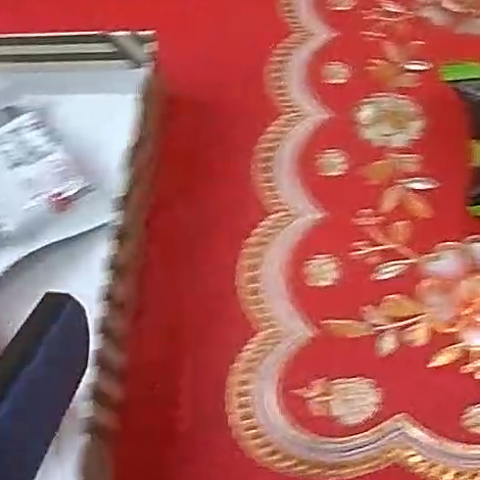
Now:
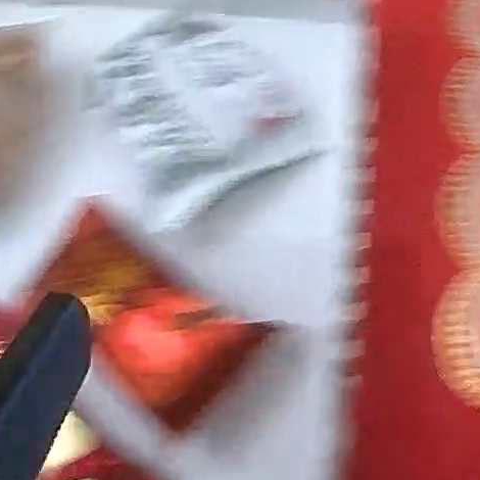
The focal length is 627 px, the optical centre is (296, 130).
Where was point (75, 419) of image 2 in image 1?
out of view
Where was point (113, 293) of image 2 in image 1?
out of view
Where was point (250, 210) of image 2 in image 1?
[54, 279]
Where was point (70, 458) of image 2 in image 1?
out of view
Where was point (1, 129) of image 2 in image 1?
out of view
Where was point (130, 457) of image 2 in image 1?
out of view
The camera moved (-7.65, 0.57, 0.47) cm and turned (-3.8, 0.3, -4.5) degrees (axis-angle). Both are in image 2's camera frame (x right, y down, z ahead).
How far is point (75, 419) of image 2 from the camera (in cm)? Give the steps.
Same point in image 1: out of view, so can't triangulate
Depth by eye ≈ 16.2 cm
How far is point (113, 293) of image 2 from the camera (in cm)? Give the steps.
Same point in image 1: out of view, so can't triangulate
Depth by eye ≈ 16.6 cm
